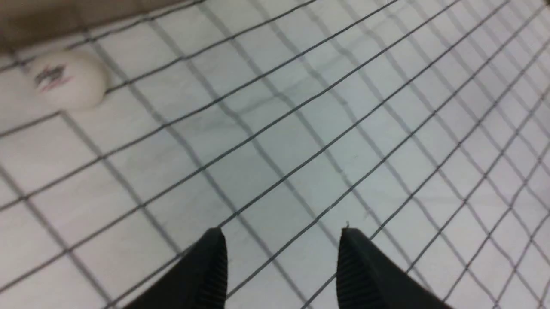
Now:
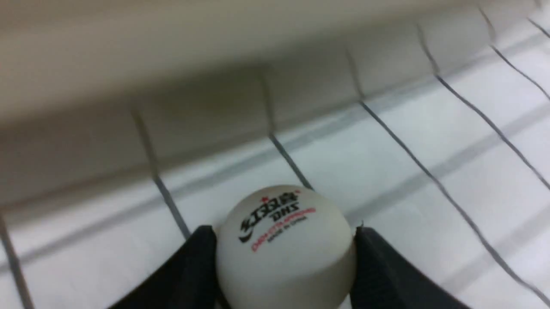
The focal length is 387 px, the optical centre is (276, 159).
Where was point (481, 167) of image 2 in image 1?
[217, 57]
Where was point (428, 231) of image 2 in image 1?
[176, 90]
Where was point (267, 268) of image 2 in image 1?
[69, 94]
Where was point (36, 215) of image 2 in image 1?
out of view
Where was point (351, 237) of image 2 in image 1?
on the gripper
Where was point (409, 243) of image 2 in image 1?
[164, 95]
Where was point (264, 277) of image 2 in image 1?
[68, 98]
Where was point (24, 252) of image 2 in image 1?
out of view
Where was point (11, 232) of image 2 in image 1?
out of view
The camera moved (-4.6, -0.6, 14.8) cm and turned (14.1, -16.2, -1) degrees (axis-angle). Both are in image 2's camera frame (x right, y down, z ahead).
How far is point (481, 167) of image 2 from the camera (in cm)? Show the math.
Match in image 1: (217, 57)
Lens distortion: small
Without the rotation = (217, 57) rotated by (-14.1, 16.2, 1) degrees = (329, 155)
Parallax in x = 329 − 481 = -152 px
Pixels from centre = 329 − 276 = 53 px
Depth = (focal length × move right − pixels from centre × move ahead) ÷ parallax = (387 × (-4.6) − 53 × 14.8) ÷ (-152) = (-1780.2 − 784.4) ÷ (-152) = -2564.6 ÷ (-152) = 16.9 cm
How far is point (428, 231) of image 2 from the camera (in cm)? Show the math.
Match in image 1: (176, 90)
Lens distortion: small
Without the rotation = (176, 90) rotated by (-14.1, 16.2, 1) degrees = (289, 187)
Parallax in x = 289 − 428 = -139 px
Pixels from centre = 289 − 276 = 13 px
Depth = (focal length × move right − pixels from centre × move ahead) ÷ parallax = (387 × (-4.6) − 13 × 14.8) ÷ (-139) = (-1780.2 − 192.4) ÷ (-139) = -1972.6 ÷ (-139) = 14.2 cm
